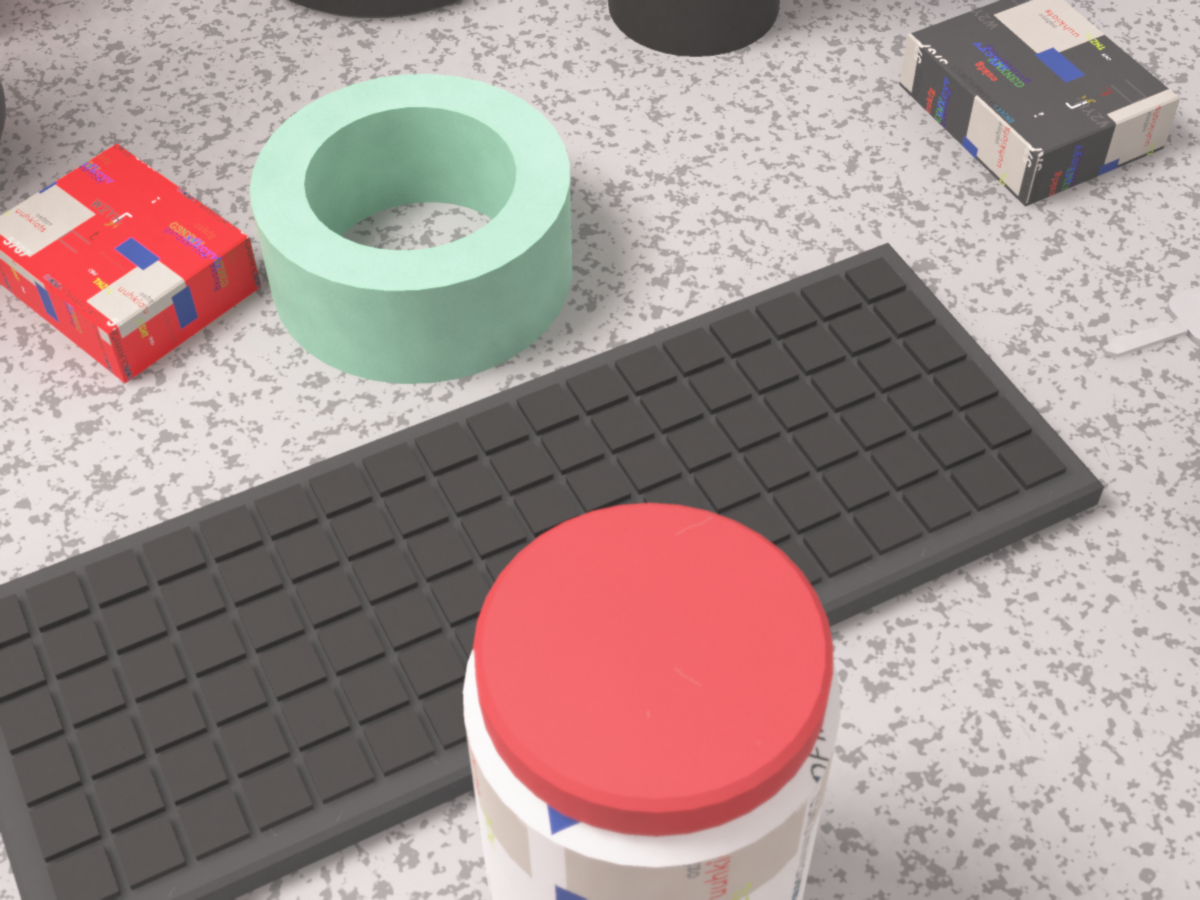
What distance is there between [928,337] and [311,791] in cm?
26.5

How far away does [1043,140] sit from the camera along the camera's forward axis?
63.6 cm

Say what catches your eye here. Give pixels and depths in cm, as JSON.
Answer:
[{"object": "keyboard", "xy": [380, 559], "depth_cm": 52.8}]

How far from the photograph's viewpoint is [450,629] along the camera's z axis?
0.52m

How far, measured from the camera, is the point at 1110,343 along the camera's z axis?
0.60 metres

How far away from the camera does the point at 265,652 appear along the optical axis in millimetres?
511

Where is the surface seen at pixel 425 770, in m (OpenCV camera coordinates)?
(-0.051, 0.094, 0.485)

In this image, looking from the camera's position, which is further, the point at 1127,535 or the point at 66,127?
the point at 66,127

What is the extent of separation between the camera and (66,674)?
50.5 cm

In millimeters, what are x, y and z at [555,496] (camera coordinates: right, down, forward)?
(-15, 15, 544)

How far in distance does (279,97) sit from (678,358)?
231 millimetres

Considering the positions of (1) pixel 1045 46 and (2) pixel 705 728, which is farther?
(1) pixel 1045 46

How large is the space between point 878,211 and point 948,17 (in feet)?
0.43

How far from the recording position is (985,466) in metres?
0.55

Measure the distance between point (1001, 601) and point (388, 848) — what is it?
21.0 cm

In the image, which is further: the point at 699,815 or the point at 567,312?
the point at 567,312

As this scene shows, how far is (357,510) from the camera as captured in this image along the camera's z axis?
1.774ft

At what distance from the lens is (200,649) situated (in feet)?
1.67
